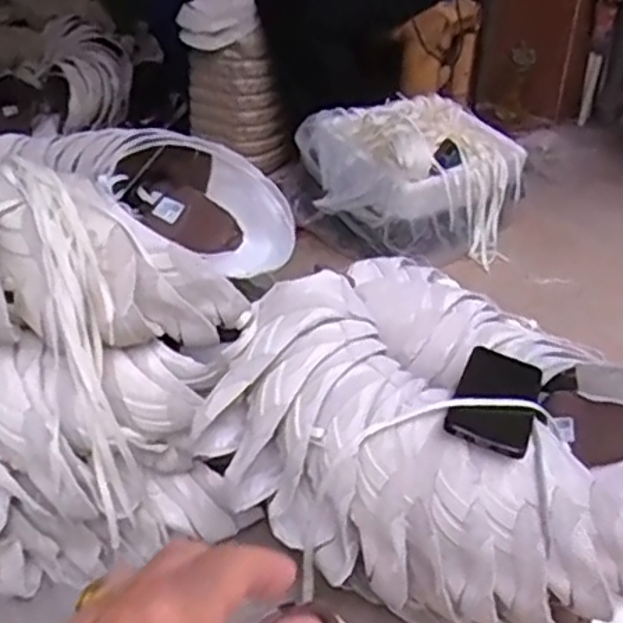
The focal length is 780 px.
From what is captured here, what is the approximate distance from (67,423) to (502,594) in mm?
415

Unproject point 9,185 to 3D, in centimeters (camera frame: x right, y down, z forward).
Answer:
(-27.1, -11.3, 71.4)

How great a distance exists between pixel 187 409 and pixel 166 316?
92 mm

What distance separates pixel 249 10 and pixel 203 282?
0.786 meters

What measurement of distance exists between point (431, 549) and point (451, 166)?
0.781 m

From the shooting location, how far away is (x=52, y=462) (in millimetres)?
699

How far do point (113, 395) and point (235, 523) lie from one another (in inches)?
7.48

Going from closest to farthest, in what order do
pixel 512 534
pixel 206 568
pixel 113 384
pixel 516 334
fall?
pixel 206 568 < pixel 512 534 < pixel 113 384 < pixel 516 334

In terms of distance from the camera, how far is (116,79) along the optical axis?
162.8cm

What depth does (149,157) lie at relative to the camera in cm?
84.8

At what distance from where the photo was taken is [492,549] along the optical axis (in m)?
0.664

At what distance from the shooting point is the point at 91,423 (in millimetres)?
705

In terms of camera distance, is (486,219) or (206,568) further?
(486,219)

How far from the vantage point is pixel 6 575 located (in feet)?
2.501

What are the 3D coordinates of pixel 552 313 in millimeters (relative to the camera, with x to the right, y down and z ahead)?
(409, 4, 1306)

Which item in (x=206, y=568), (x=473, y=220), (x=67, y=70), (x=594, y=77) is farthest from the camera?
(x=594, y=77)

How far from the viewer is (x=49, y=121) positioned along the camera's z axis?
5.285 feet

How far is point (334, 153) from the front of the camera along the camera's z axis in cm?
130.9

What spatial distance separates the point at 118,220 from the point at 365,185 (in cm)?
60.1

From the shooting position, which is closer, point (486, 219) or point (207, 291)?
point (207, 291)

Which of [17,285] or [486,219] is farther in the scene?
[486,219]

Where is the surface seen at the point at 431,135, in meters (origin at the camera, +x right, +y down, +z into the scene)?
(0.203, -0.297, 1.306)

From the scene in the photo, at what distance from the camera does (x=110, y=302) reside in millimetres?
701
